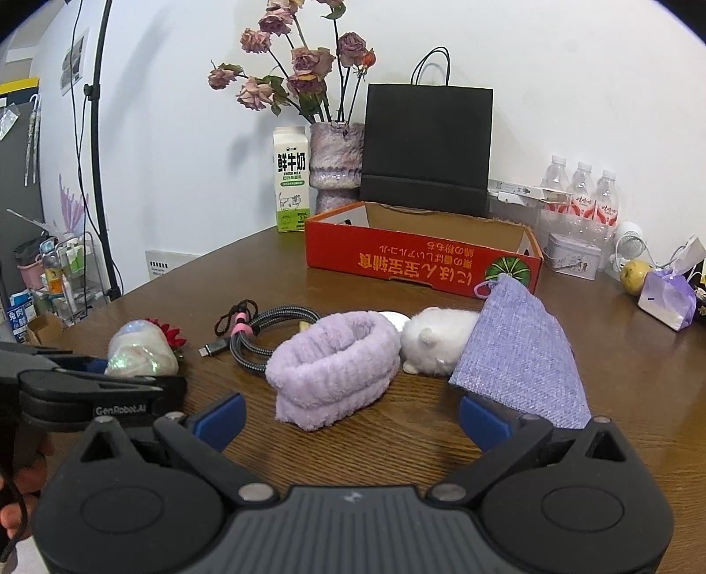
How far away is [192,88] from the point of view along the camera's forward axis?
76.0 cm

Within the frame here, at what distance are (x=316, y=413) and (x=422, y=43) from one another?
0.765 m

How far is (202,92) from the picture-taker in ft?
2.480

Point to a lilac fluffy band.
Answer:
(333, 362)

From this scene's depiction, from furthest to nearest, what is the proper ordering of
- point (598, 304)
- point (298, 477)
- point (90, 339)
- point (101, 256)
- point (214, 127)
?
point (101, 256) > point (214, 127) > point (598, 304) > point (90, 339) > point (298, 477)

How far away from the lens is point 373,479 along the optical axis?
0.573 feet

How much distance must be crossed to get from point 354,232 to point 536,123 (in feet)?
1.633

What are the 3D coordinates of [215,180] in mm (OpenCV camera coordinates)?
(-423, -425, 880)

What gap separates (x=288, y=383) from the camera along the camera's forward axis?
0.601 ft

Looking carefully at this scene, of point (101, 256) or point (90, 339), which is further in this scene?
point (101, 256)

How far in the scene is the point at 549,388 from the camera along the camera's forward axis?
0.565ft

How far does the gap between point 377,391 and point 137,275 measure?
144.6 centimetres

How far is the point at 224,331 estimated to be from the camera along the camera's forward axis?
306 millimetres

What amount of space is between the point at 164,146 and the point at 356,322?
3.664 ft

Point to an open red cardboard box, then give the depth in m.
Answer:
(419, 261), 0.406 m

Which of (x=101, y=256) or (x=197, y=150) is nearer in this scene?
(x=197, y=150)

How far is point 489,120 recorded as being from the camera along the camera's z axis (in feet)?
1.548

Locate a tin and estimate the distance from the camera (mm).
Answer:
(574,261), 503 mm

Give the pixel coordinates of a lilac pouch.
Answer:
[521, 349]

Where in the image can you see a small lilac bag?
(669, 300)

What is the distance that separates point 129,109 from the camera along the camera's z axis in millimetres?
873

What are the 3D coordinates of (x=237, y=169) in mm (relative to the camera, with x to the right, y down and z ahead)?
(-338, -431, 839)

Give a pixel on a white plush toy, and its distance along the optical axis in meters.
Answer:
(437, 338), 0.235 meters
